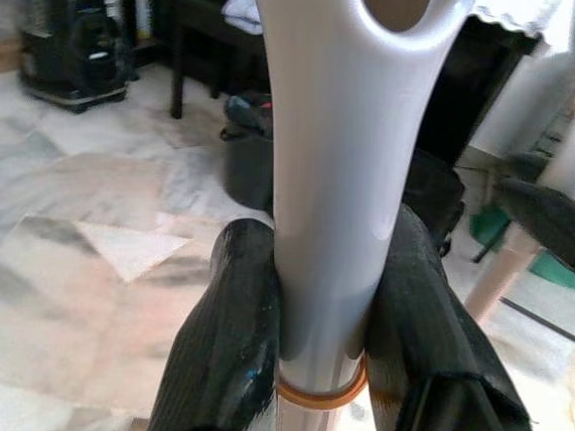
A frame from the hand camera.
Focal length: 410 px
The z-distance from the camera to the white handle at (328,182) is 59 mm.
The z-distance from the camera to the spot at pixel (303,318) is 75 mm.
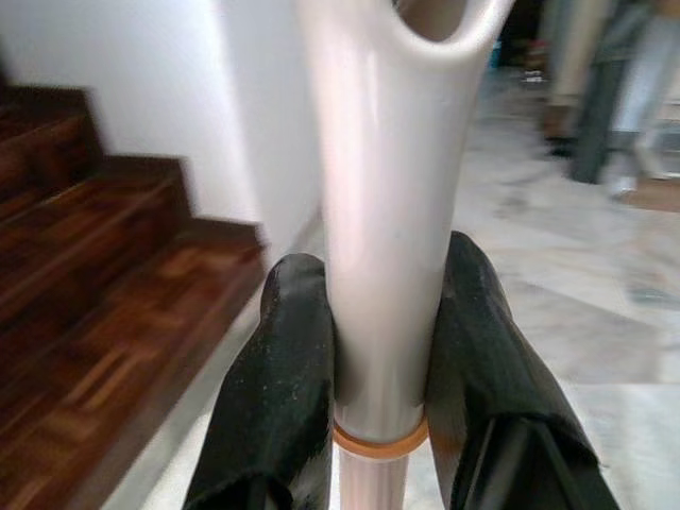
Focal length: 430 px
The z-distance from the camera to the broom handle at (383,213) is 61 mm.
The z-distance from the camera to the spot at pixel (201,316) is 916 mm.
